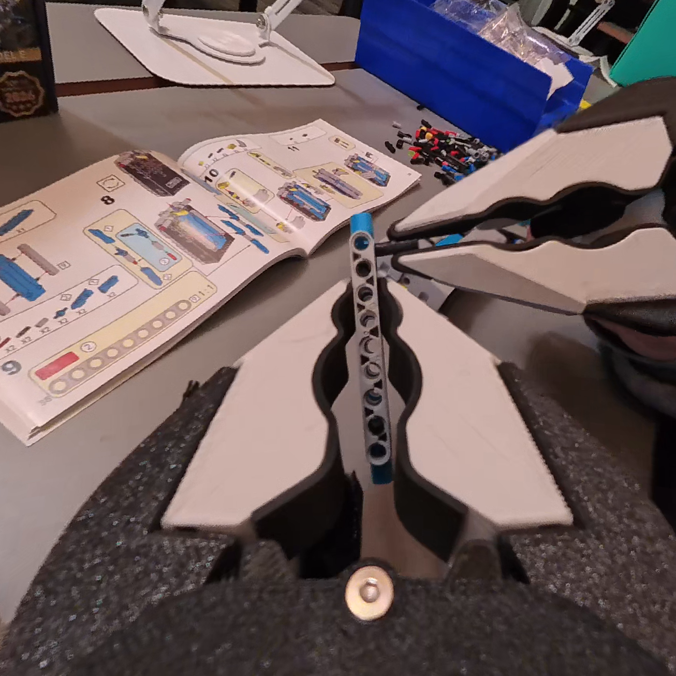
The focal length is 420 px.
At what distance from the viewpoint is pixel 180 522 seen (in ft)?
0.220

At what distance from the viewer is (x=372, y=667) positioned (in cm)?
4.7

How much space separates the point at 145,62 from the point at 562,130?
423mm

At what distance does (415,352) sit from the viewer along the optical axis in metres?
0.097

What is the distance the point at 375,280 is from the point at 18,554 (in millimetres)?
155

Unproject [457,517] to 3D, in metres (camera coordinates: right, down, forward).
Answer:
(0.020, 0.029, 0.067)

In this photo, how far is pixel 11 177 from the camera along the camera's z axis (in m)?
0.270

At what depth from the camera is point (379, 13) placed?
1.712 feet

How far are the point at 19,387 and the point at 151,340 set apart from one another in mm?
53

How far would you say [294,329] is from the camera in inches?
4.25

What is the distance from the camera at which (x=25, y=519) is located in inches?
6.48

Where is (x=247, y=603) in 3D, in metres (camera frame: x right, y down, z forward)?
(-0.010, 0.032, 0.053)

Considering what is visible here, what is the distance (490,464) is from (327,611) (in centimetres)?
3.6

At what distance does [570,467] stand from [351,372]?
174mm

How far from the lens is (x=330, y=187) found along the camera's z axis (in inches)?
13.29

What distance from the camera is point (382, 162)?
1.323ft

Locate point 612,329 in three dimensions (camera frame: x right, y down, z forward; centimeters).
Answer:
(15.1, -0.5, 21.4)
